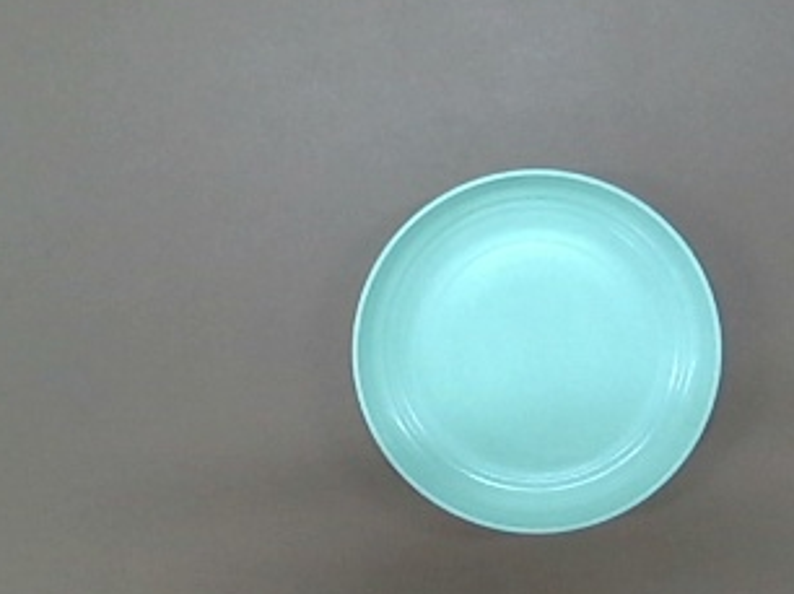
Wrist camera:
Q: Find the true width of the green plate at [535, 322].
A: 19.7 cm wide.
